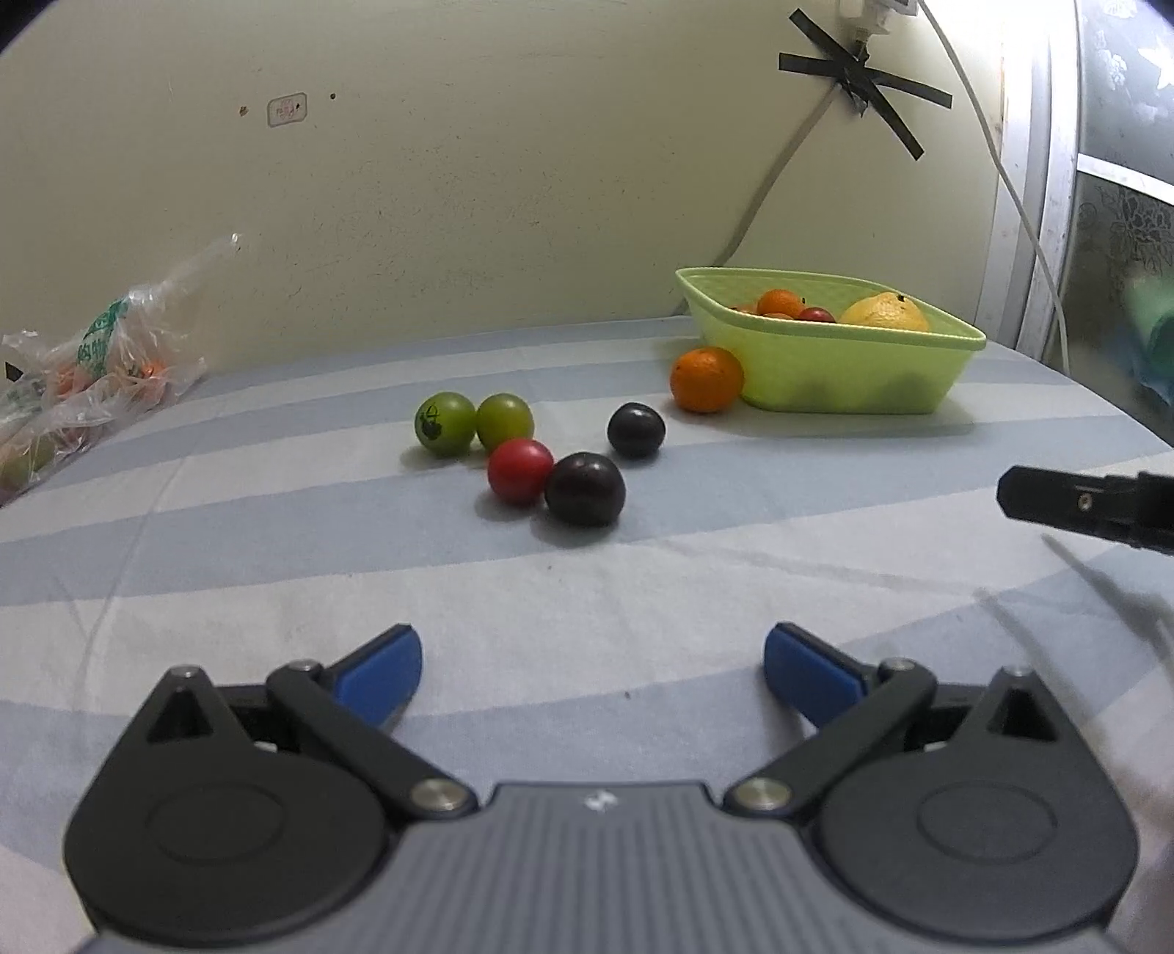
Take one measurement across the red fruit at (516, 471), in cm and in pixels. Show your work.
Real size ≈ 2.6 cm
Edges: (504, 501), (531, 439)
Size in the image = √((531 − 504)² + (501 − 439)²) = 68 px
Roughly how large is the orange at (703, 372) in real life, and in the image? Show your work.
Real size ≈ 3.3 cm
Edges: (696, 349), (717, 411)
Size in the image = √((717 − 696)² + (411 − 349)²) = 65 px
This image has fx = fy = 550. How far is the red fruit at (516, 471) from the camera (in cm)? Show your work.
Depth = focal length × real size / size in the image = 550 × 2.6 / 68 = 21.0 cm
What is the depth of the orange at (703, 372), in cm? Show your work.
Depth = focal length × real size / size in the image = 550 × 3.3 / 65 = 27.9 cm
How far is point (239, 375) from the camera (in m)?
0.38
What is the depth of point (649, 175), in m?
0.40
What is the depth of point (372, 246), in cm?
37.9
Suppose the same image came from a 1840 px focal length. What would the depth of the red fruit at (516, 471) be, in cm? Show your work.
Depth = focal length × real size / size in the image = 1840 × 2.6 / 68 = 70.4 cm
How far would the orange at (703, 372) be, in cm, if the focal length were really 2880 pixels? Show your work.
Depth = focal length × real size / size in the image = 2880 × 3.3 / 65 = 146.2 cm
